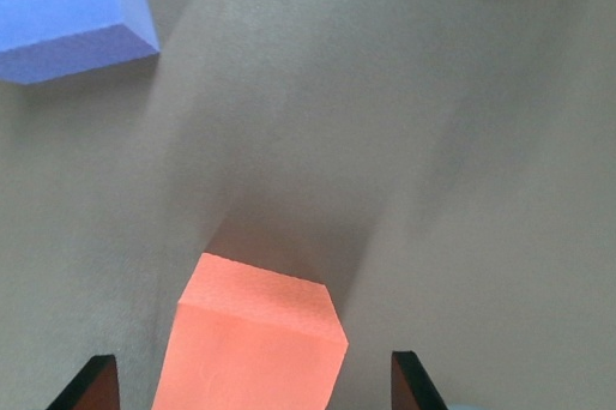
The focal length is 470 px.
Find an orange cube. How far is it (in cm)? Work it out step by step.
Position in the image: (245, 383)
Edges: (165, 353), (328, 398)
Size in pixels = √((328 - 165)² + (398 - 353)²) = 169 px
Actual size ≈ 6.0 cm
Depth = focal length · actual size / size in pixels = 470 · 6.0 / 169 = 16.7 cm
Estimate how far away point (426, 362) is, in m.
0.230
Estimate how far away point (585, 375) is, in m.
0.236
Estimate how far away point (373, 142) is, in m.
0.212
